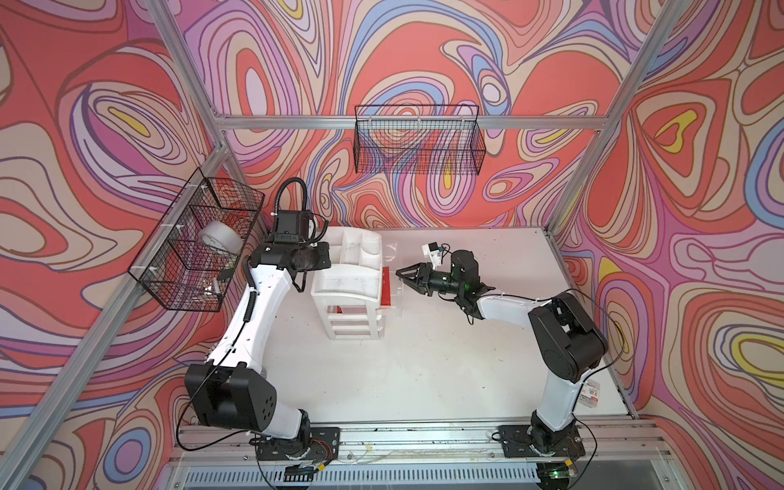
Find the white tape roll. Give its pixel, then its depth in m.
(219, 236), 0.749 m
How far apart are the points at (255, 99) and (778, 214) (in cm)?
119.5
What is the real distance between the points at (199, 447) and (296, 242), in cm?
35.7
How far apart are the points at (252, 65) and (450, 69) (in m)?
0.539
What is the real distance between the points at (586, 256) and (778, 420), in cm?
60.1
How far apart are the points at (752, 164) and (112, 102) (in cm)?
123.6
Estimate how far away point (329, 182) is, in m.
1.103
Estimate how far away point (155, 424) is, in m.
0.692
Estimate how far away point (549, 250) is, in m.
1.170
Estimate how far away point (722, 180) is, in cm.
60.4
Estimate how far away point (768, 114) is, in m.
0.534
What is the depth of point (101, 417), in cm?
56.4
